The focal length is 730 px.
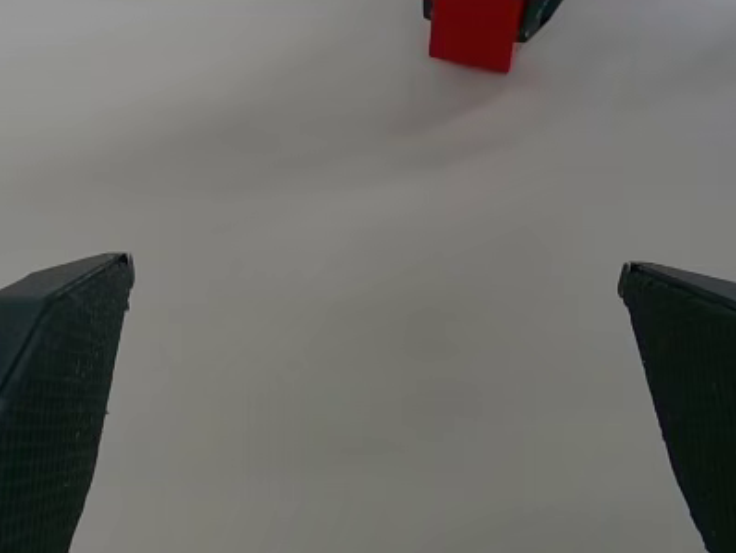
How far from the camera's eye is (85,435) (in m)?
0.082

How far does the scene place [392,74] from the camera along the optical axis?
0.946ft

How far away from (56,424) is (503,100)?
233 mm

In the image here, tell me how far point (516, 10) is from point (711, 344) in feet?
0.717

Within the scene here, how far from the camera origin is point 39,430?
2.70 inches

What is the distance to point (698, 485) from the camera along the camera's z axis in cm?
8.5

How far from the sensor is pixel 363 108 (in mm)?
273

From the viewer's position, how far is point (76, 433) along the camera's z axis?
78mm

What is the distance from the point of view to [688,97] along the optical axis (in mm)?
274

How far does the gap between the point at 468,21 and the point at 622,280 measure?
20.1 cm

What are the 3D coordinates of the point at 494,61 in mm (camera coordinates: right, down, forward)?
(50, -85, 286)

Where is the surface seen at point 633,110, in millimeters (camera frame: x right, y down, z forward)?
(97, -61, 268)

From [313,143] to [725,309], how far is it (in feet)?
0.636

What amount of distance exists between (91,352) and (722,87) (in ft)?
0.879

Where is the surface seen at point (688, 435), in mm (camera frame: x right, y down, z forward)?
(37, 18, 87)

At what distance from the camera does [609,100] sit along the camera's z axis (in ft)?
0.896

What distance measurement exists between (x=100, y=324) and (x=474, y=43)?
233 millimetres

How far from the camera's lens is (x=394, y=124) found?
265 mm
